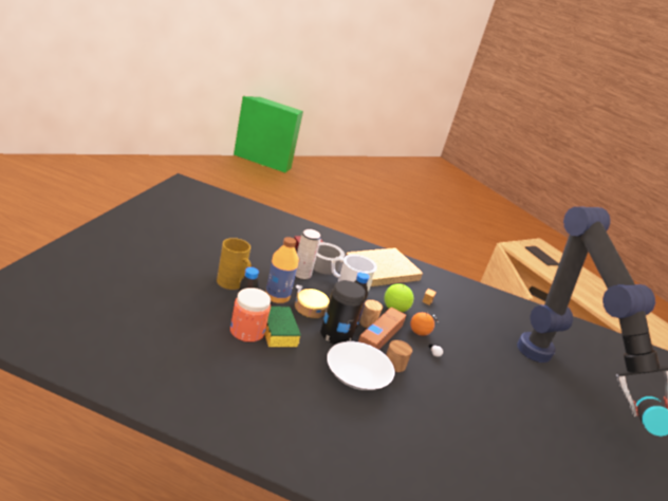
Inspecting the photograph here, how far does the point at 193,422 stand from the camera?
108.5 cm

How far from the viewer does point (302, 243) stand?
1568mm

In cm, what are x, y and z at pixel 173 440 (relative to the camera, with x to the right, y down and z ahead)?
(-29.3, 34.8, 104.7)

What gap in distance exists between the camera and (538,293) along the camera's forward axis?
2528 mm

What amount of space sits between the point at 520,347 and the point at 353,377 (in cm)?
52.3

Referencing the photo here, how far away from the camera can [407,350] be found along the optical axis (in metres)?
1.36

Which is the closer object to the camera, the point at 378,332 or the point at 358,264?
the point at 378,332

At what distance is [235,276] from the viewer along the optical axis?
1475 millimetres

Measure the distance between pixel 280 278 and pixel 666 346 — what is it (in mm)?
1520

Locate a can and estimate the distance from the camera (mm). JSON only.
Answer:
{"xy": [307, 253], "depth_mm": 1573}

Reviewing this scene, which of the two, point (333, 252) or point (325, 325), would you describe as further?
point (333, 252)

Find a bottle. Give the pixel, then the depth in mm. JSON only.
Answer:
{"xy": [282, 272], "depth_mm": 1447}

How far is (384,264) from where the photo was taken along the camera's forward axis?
5.736 ft

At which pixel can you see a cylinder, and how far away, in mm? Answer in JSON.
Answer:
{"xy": [370, 313], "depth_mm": 1469}

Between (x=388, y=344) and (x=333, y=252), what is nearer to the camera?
(x=388, y=344)

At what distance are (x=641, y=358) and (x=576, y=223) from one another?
34.3cm

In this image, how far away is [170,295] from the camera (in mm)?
1410

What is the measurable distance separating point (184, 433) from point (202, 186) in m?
1.09

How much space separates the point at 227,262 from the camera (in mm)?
1456

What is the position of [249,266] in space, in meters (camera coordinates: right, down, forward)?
(-0.210, 0.041, 1.446)
